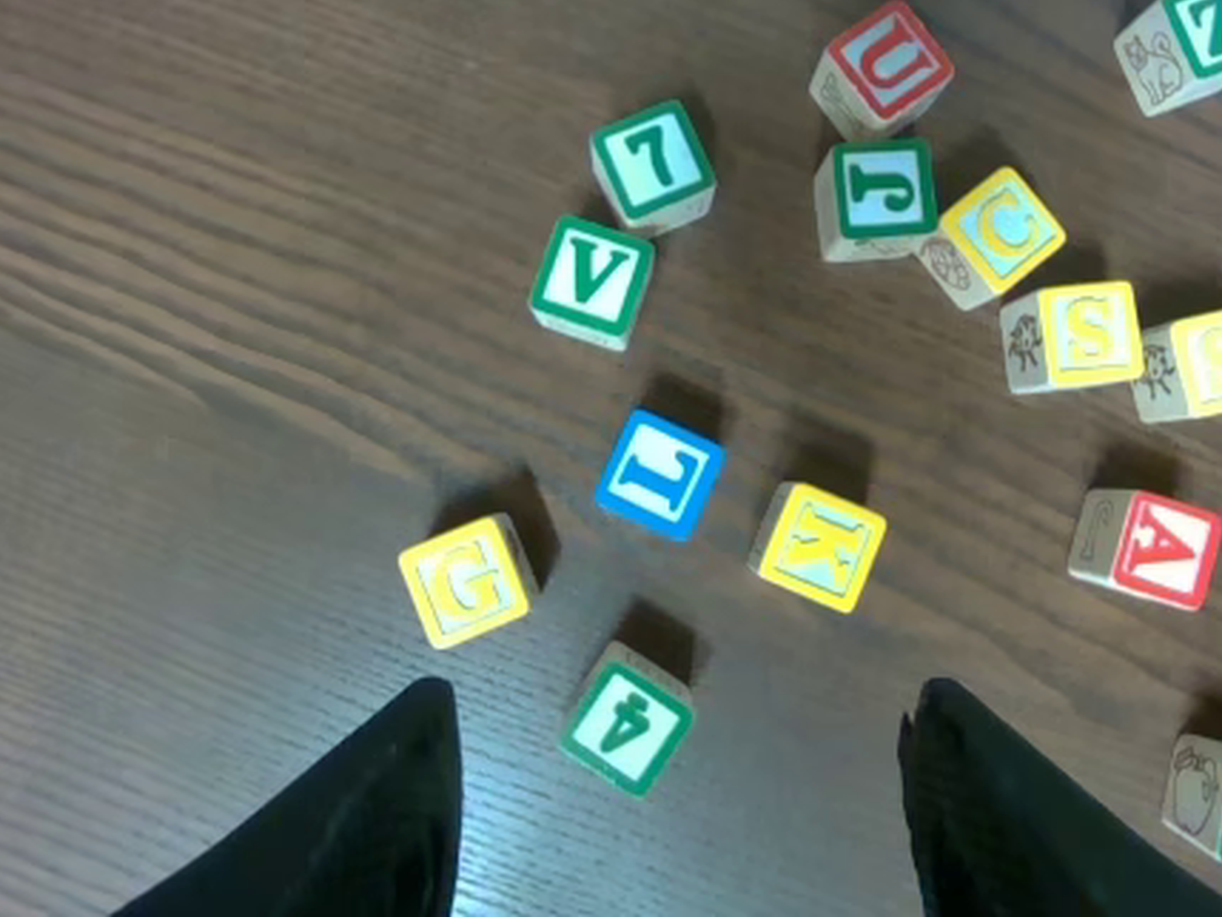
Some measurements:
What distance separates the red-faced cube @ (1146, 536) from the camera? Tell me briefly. The red-faced cube @ (1146, 536) has a depth from the camera of 274 mm.
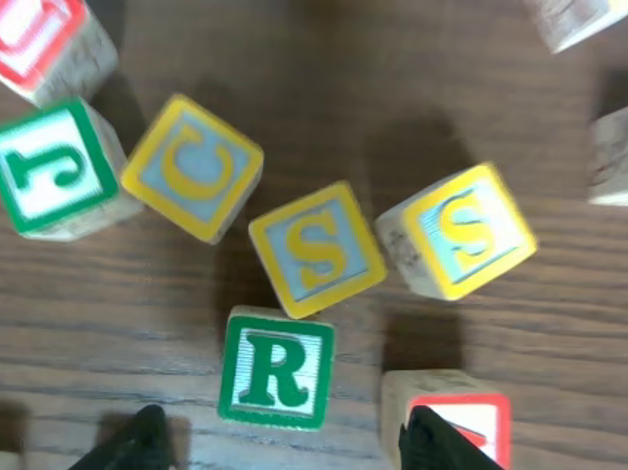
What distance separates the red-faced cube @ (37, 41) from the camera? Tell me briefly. The red-faced cube @ (37, 41) has a depth from the camera of 127 mm.
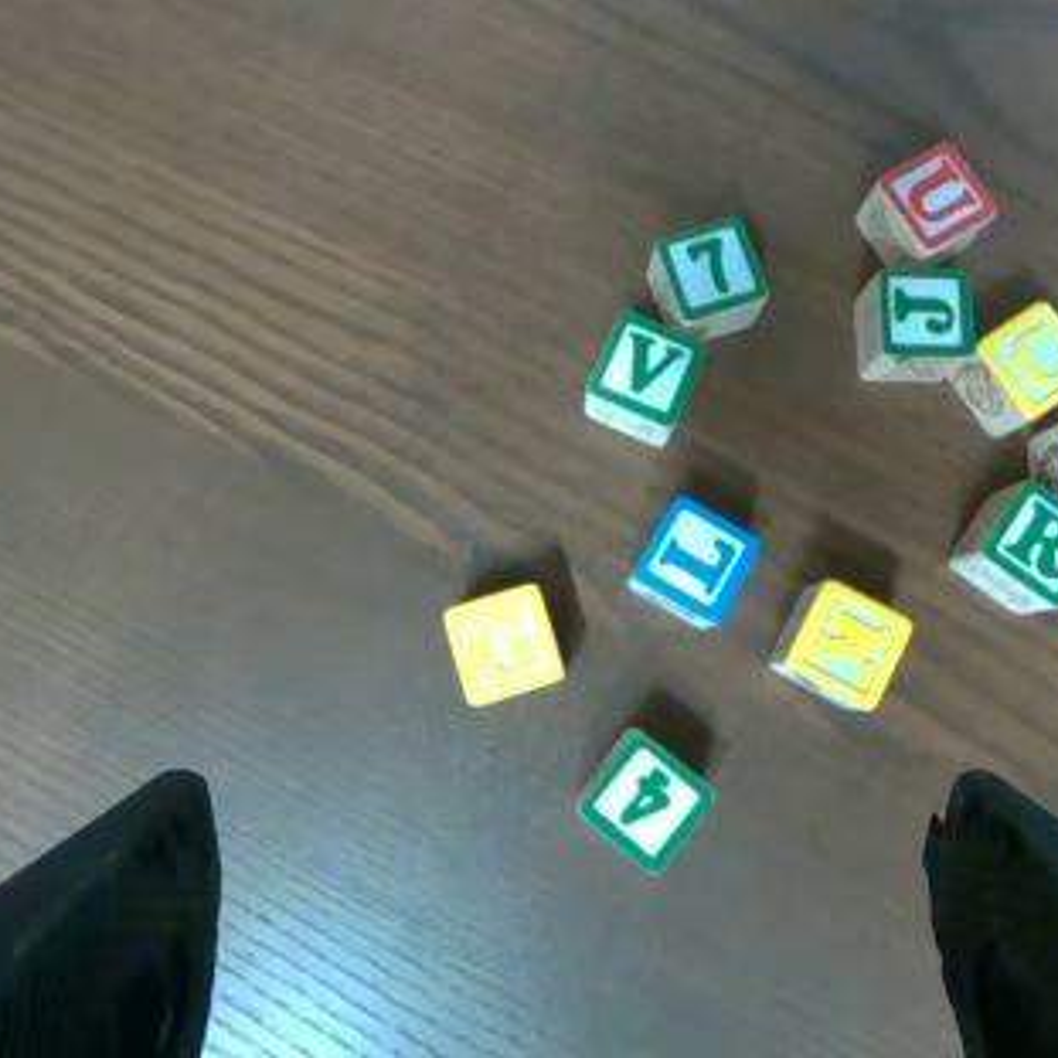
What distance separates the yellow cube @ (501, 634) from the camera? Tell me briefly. The yellow cube @ (501, 634) has a depth from the camera of 331 mm.
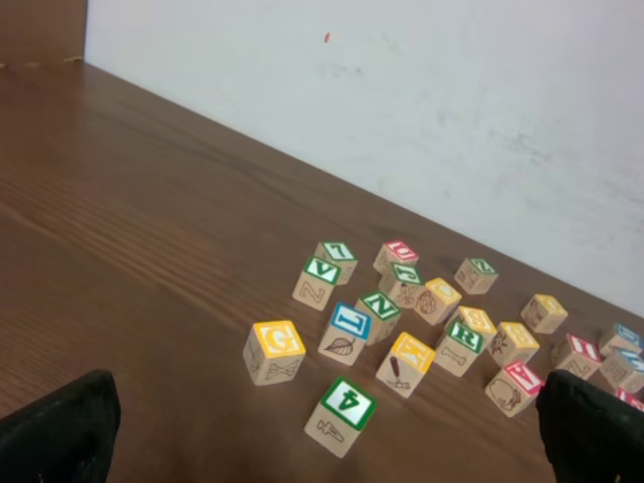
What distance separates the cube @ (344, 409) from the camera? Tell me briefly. The cube @ (344, 409) has a depth from the camera of 265 mm.
